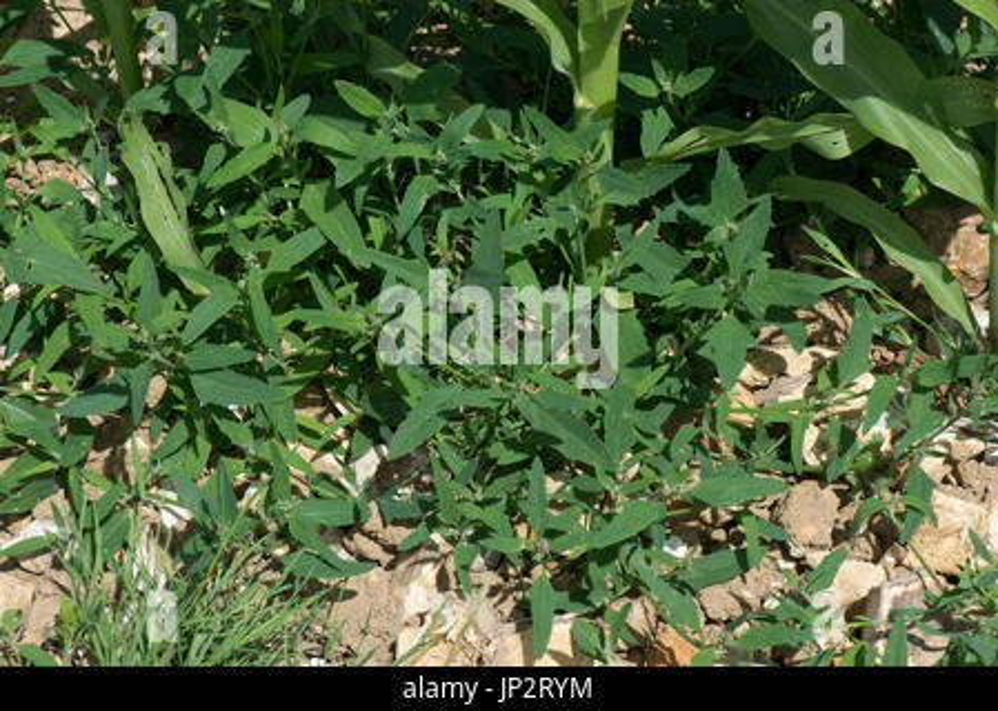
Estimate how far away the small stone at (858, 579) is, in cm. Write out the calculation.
Endpoints: (839, 598), (881, 566)
Actual span ≈ 2.6 cm
Span in pixels = √((881 − 839)² + (598 − 566)²) = 53 px
Focal length ≈ 2430 px
Depth = focal length × actual span ÷ span in pixels = 2430 × 2.6 ÷ 53 = 119.2 cm
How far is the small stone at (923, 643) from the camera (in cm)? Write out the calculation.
Endpoints: (908, 573), (908, 665)
Actual span ≈ 4.3 cm
Span in pixels = 665 − 573 = 92 px
Depth = focal length × actual span ÷ span in pixels = 2430 × 4.3 ÷ 92 = 113.6 cm
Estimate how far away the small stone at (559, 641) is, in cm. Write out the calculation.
Endpoints: (487, 662), (592, 662)
Actual span ≈ 4.9 cm
Span in pixels = 592 − 487 = 105 px
Depth = focal length × actual span ÷ span in pixels = 2430 × 4.9 ÷ 105 = 113.4 cm
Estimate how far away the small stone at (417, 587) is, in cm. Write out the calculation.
Endpoints: (437, 563), (400, 620)
Actual span ≈ 3.3 cm
Span in pixels = √((437 − 400)² + (620 − 563)²) = 68 px
Depth = focal length × actual span ÷ span in pixels = 2430 × 3.3 ÷ 68 = 117.9 cm
